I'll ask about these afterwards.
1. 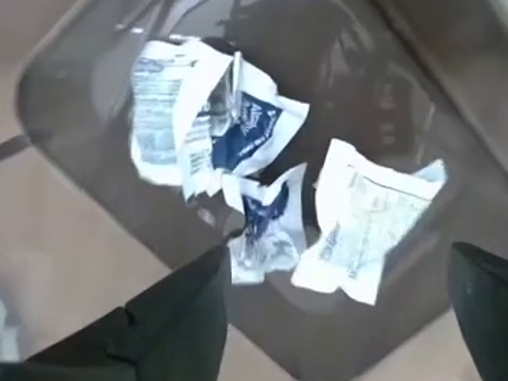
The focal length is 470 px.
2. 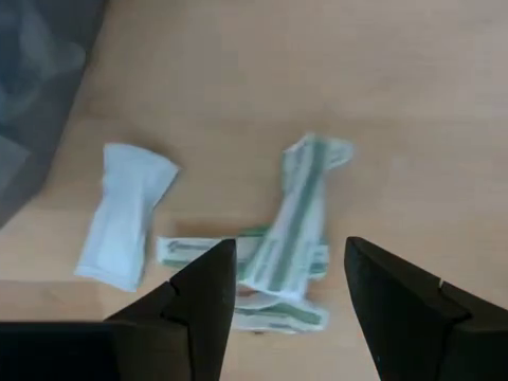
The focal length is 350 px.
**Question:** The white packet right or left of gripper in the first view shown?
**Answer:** Right

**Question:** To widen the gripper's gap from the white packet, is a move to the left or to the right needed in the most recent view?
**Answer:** Right

